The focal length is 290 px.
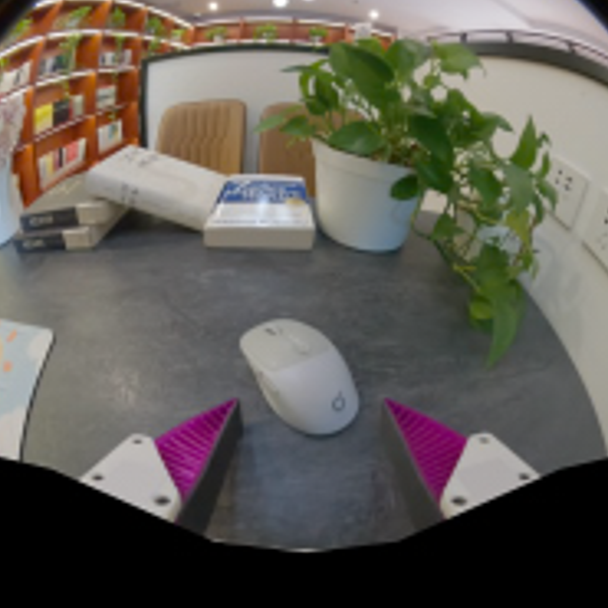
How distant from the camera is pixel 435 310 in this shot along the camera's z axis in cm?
30.4

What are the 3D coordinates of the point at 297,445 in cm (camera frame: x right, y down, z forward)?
(-0.5, 9.9, 18.5)

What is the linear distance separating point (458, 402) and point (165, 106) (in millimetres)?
1519

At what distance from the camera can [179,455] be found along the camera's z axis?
9.5cm

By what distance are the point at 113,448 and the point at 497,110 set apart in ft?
2.470

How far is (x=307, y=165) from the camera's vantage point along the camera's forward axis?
2.951ft

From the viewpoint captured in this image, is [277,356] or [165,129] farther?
[165,129]

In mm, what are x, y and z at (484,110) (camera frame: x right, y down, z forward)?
(385, -406, 405)

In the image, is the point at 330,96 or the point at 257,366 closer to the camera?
the point at 257,366

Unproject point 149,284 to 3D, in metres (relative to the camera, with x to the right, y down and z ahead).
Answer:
(-0.174, -0.021, 0.290)

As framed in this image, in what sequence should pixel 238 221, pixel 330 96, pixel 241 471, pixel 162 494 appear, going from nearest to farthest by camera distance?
pixel 162 494
pixel 241 471
pixel 330 96
pixel 238 221

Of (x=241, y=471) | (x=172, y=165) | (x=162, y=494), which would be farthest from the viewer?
(x=172, y=165)

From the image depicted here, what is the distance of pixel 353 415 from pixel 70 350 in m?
0.267

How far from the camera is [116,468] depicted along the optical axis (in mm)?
72

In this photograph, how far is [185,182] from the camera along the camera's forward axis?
0.378 meters

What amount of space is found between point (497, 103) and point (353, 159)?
1.372 feet

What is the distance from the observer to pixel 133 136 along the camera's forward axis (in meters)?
2.310

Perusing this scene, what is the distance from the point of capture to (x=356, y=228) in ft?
1.152

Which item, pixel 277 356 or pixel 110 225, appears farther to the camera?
pixel 110 225

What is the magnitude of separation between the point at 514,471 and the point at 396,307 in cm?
24.5

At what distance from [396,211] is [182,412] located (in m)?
0.312

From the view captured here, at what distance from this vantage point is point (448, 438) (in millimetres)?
102

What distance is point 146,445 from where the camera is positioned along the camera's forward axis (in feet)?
0.299
